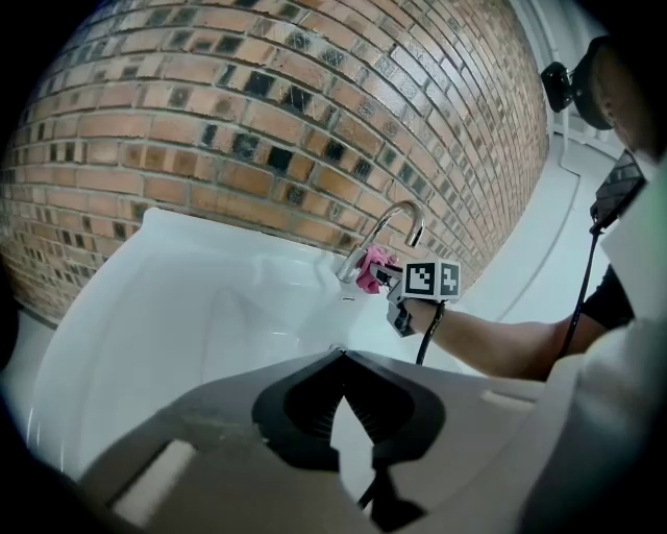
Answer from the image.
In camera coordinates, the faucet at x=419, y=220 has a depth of 24.9 cm.
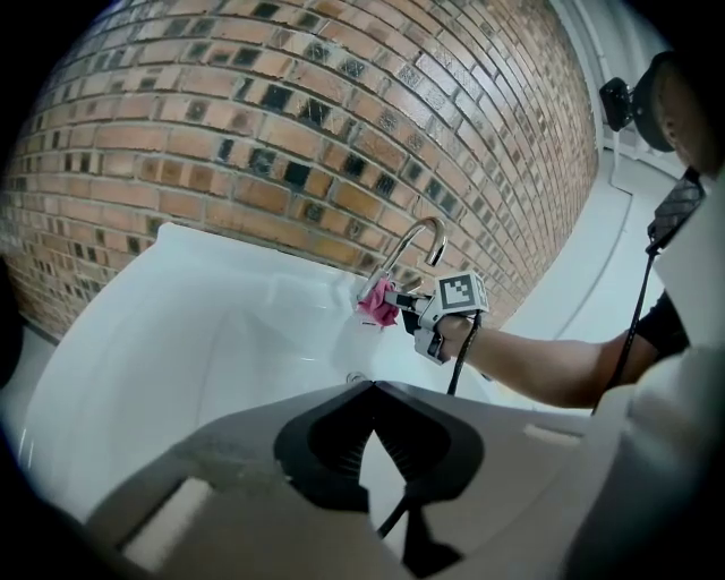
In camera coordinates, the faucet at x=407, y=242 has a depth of 36.2 cm.
